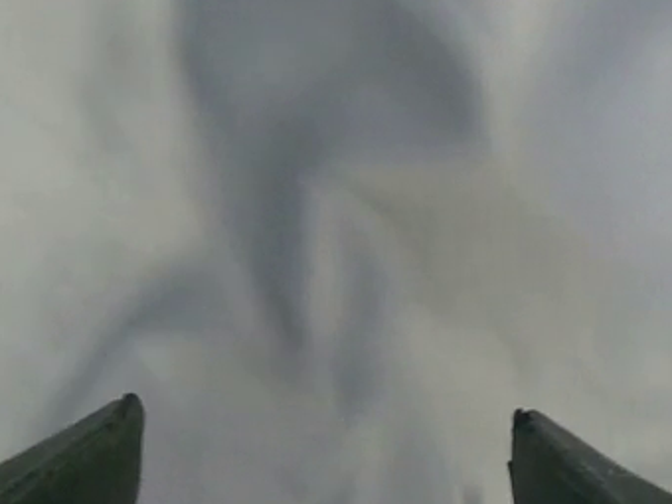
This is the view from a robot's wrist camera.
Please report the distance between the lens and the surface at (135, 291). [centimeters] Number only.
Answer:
31.1
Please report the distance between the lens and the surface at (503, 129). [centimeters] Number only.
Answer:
33.2
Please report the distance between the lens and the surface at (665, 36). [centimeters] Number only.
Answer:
32.2
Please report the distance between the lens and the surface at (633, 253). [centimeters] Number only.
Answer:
32.4
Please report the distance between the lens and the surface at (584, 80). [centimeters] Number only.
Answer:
32.5
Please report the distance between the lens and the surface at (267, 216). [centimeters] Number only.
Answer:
32.8
